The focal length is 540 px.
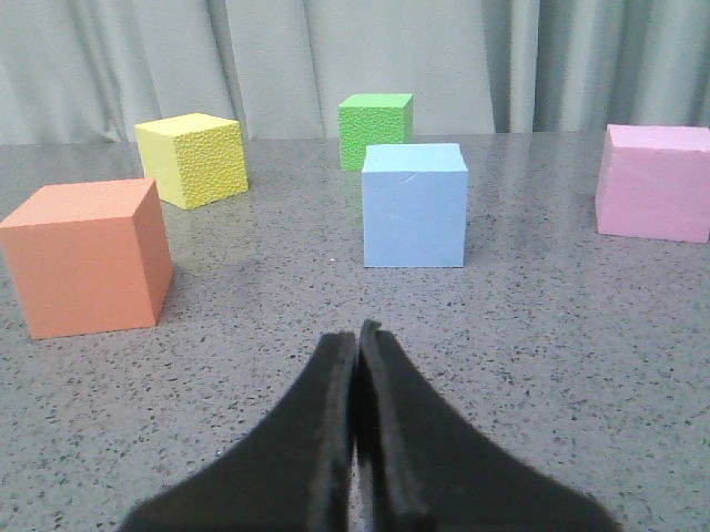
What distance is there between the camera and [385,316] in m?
0.282

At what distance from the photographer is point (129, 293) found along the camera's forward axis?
27.3 centimetres

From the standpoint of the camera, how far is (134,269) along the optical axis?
0.269m

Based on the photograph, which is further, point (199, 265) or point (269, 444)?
point (199, 265)

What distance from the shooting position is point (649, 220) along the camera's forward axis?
347 mm

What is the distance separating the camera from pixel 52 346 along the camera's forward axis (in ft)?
0.888

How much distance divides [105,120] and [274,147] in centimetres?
21.3

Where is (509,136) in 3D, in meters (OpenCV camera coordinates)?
(0.169, -0.115, 0.601)

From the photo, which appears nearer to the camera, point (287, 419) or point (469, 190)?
point (287, 419)

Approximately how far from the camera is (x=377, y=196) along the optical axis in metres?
0.312

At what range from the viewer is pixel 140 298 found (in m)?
0.276

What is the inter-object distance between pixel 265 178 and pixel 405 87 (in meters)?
0.212

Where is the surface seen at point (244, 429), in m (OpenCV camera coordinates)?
(-0.043, 0.073, 0.213)

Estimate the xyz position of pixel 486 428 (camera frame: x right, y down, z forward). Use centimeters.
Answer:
(5.0, 7.1, 20.8)

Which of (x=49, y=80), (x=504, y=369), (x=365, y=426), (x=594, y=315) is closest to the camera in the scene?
(x=365, y=426)

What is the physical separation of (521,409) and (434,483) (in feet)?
0.552

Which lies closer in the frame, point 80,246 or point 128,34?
point 80,246

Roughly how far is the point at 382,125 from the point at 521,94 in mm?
212

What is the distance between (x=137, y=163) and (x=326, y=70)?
0.229 m

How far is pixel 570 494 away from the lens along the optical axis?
0.061 m

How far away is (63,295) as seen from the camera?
0.268 meters

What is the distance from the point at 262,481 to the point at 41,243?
0.236 metres

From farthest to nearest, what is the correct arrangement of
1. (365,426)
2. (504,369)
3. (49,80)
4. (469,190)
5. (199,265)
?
(49,80) > (469,190) > (199,265) > (504,369) > (365,426)
